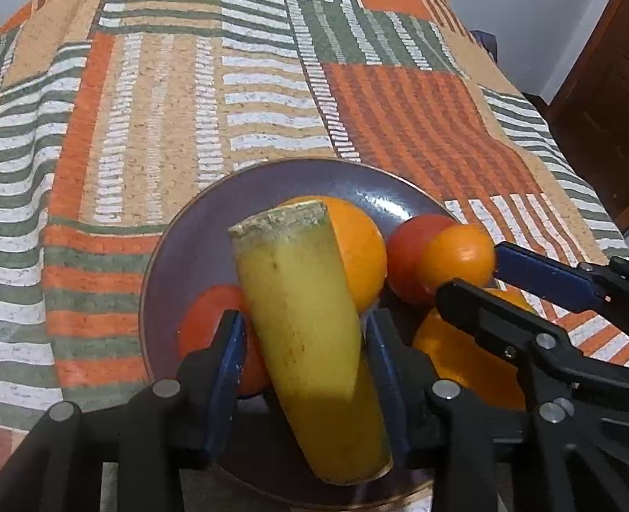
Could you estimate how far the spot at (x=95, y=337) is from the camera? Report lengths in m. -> approx. 0.145 m
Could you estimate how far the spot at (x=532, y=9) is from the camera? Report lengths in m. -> approx. 1.203 m
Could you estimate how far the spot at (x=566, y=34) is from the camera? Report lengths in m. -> approx. 1.364 m
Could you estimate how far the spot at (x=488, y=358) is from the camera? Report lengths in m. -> approx. 0.129 m
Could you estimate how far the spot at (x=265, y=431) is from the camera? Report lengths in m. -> approx. 0.146 m
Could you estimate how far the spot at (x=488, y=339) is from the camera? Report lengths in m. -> approx. 0.110 m
